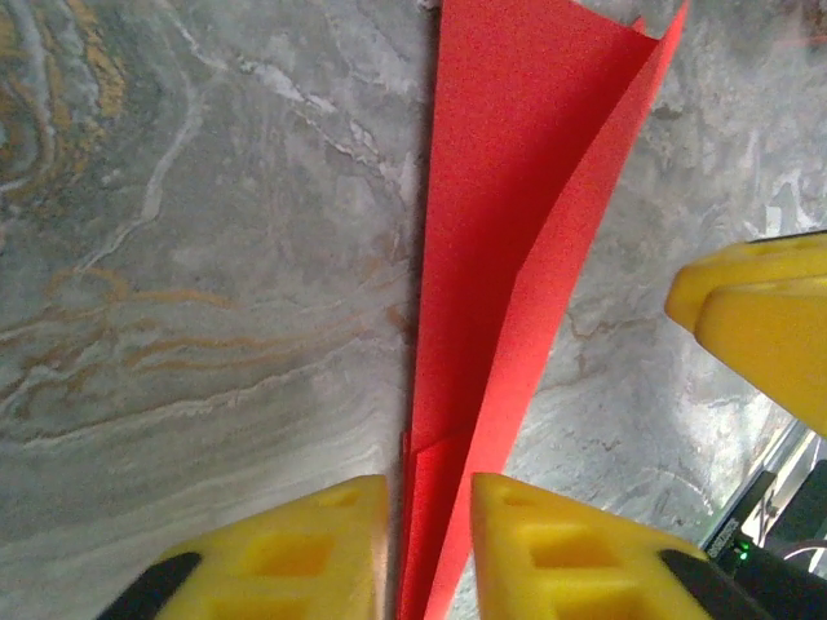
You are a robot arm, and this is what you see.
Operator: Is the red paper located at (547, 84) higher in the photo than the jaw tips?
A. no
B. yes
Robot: B
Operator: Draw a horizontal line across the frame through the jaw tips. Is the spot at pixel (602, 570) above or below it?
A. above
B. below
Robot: B
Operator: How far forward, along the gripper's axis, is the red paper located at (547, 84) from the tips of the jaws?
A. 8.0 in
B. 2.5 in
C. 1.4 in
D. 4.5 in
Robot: B
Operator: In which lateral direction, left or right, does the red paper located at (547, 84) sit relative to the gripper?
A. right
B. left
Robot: A
